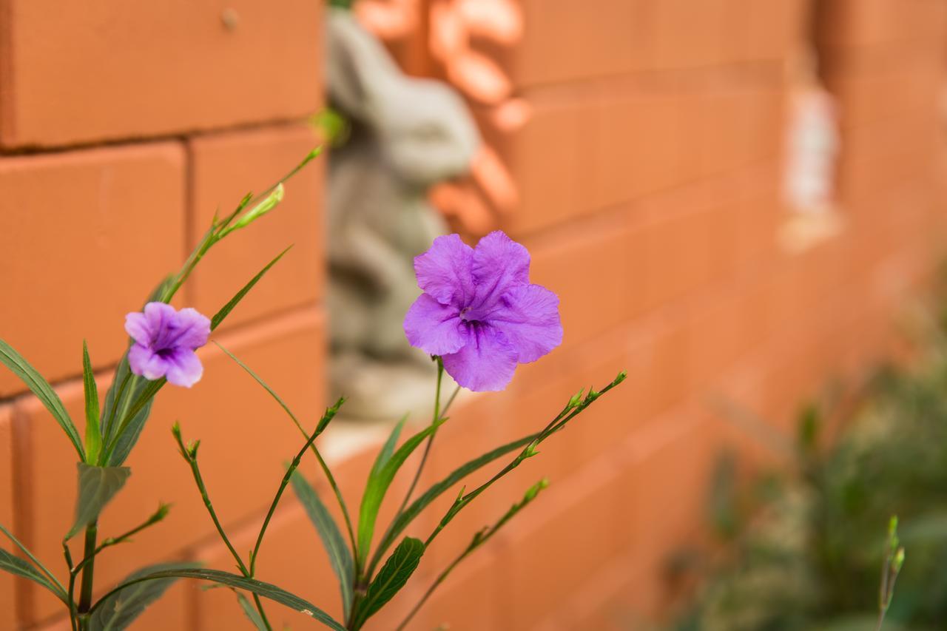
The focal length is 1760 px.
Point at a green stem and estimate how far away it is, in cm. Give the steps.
Pixel: (213, 516)
Edges: (175, 425), (270, 630)
Apparent size = √((270 - 175)² + (630 - 425)²) = 226 px
Physical size ≈ 6.1 cm
Depth = focal length · physical size / apparent size = 1760 · 6.1 / 226 = 47.5 cm
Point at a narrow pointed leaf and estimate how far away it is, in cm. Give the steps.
Pixel: (239, 584)
Edges: (115, 587), (345, 627)
Apparent size = √((345 - 115)² + (627 - 587)²) = 233 px
Physical size ≈ 6.5 cm
Depth = focal length · physical size / apparent size = 1760 · 6.5 / 233 = 49.1 cm
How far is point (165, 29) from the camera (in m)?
0.71
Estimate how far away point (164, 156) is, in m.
0.73
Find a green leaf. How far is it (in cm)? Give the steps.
Pixel: (127, 399)
Edges: (110, 465), (166, 277)
Apparent size = √((166 - 110)² + (465 - 277)²) = 196 px
Physical size ≈ 5.6 cm
Depth = focal length · physical size / apparent size = 1760 · 5.6 / 196 = 50.3 cm
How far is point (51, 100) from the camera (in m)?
0.66
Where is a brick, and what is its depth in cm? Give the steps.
Pixel: (162, 461)
Edges: (34, 549), (321, 355)
Apparent size = √((321 - 34)² + (549 - 355)²) = 346 px
Physical size ≈ 15.4 cm
Depth = focal length · physical size / apparent size = 1760 · 15.4 / 346 = 78.3 cm
